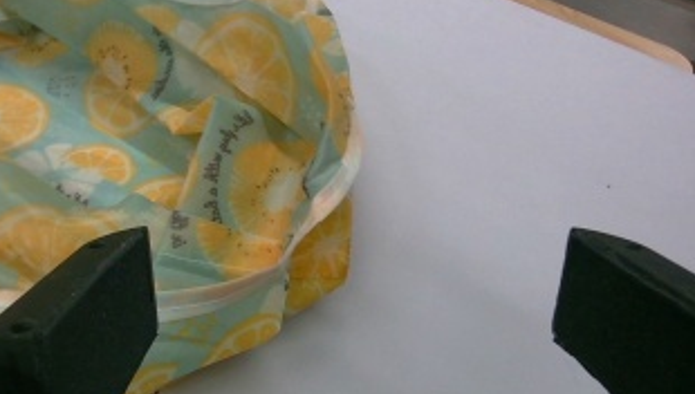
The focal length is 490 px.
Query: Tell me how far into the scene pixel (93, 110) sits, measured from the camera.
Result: 0.231 m
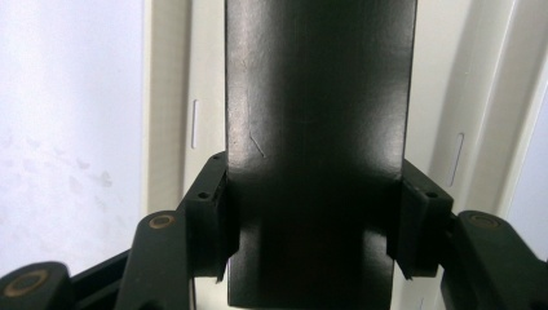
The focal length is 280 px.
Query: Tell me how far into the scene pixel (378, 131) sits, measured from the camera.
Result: 0.077 m
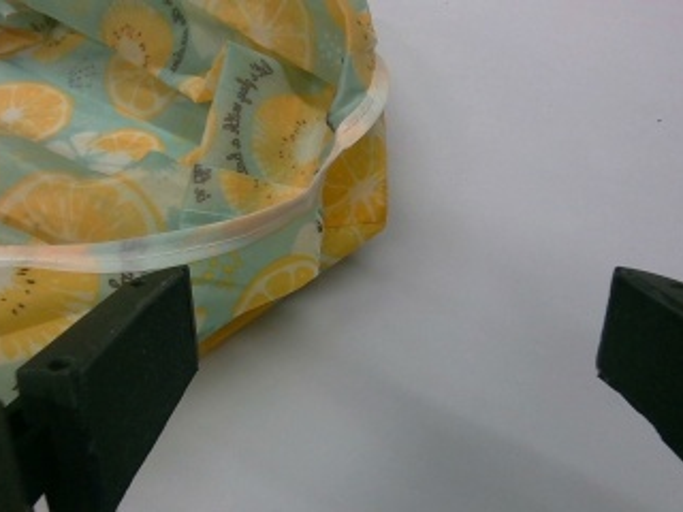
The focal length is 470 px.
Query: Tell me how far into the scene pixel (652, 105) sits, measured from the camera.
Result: 0.244 m
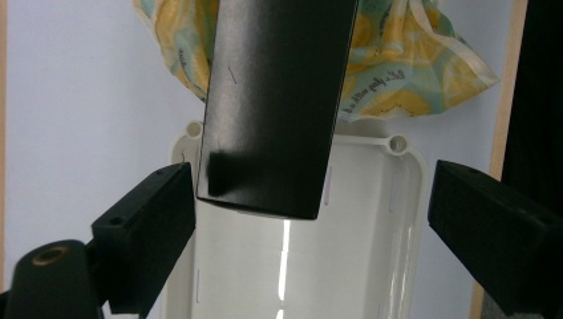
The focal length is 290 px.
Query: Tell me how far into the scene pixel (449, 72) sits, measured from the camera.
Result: 0.174 m
